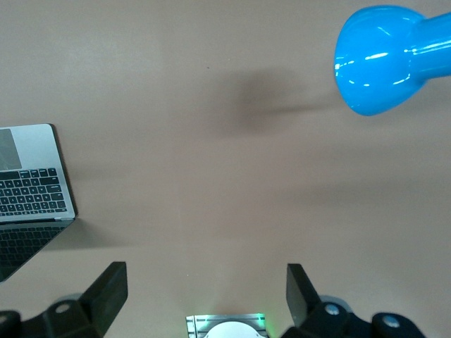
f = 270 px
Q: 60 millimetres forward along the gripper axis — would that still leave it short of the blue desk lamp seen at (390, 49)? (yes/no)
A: yes
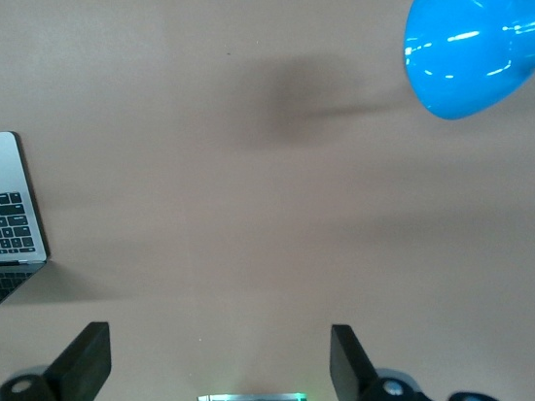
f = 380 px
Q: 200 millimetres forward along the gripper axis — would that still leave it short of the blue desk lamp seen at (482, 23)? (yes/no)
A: no
